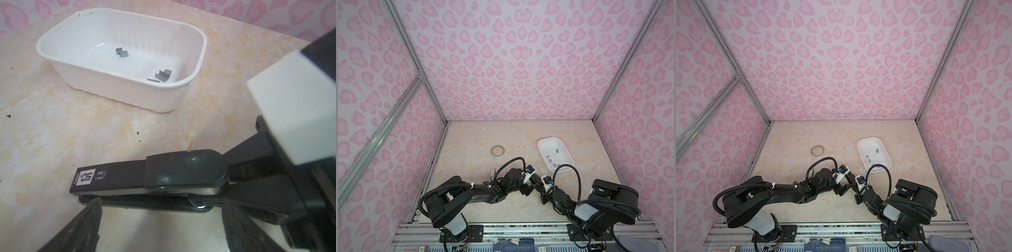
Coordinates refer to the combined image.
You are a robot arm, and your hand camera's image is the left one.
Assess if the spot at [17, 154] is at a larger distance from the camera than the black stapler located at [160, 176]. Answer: Yes
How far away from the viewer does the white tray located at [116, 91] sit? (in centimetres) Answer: About 20.3 cm
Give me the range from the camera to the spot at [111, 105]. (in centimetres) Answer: About 22.8 cm
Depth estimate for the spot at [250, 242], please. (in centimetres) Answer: About 6.6 cm
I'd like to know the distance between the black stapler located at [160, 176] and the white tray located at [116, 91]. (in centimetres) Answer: About 14.5 cm
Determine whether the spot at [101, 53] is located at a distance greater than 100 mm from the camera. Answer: Yes
